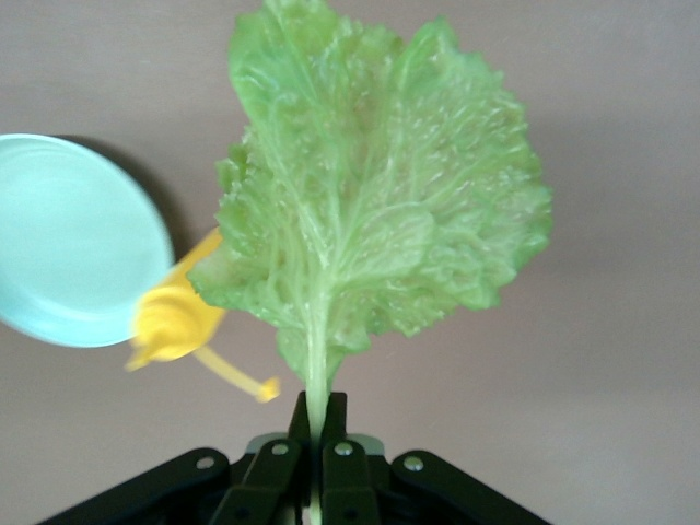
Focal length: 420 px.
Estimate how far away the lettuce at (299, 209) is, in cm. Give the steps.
Actual size ≈ 12.3 cm
Edge pixels: (194, 287), (490, 71)
Size in the image = √((490 − 194)² + (287 − 71)²) = 366 px
Depth = focal length × actual size / size in the image = 420 × 12.3 / 366 = 14.1 cm
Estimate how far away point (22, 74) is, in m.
0.33
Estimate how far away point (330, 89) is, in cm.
12.5
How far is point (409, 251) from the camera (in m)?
0.14
